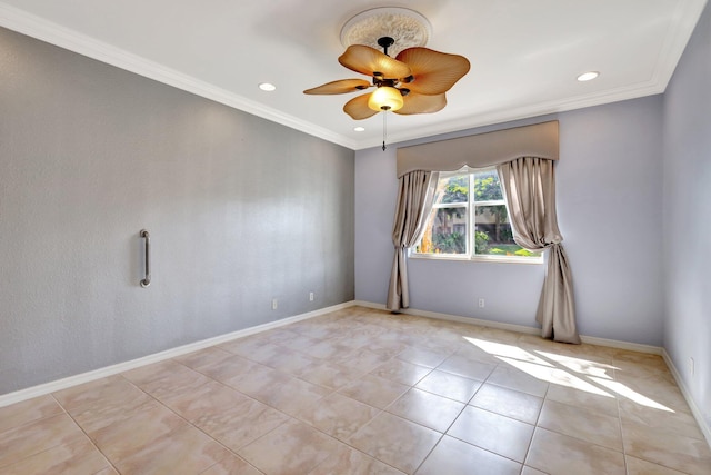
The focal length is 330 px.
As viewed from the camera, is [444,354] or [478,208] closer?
[444,354]

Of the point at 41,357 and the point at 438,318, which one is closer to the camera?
the point at 41,357

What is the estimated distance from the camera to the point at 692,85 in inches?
91.7

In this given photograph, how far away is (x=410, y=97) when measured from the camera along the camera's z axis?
2.66 metres

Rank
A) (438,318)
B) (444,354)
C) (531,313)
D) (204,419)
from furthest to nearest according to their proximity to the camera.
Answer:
1. (438,318)
2. (531,313)
3. (444,354)
4. (204,419)

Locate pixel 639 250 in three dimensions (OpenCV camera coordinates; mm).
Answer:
(2934, 138, 3406)

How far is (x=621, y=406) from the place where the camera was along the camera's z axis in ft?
7.63

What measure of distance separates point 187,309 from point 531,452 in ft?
10.2

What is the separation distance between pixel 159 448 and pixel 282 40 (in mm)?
2891

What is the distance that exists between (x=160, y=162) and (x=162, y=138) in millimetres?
237

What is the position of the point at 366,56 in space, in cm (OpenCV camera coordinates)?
(6, -110, 201)

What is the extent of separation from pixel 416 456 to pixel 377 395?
0.70m

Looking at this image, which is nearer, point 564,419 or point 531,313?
point 564,419

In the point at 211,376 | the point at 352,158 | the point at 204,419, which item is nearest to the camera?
the point at 204,419

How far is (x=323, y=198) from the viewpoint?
5.00 metres

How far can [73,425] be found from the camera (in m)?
2.06

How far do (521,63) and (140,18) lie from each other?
10.1 feet

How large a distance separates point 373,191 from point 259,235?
6.98ft

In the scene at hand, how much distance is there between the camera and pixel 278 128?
427 cm

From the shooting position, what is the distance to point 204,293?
349 centimetres

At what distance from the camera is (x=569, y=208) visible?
12.3ft

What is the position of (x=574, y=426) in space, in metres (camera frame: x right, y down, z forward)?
(1.39, 1.19, 2.08)

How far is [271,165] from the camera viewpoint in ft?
13.8
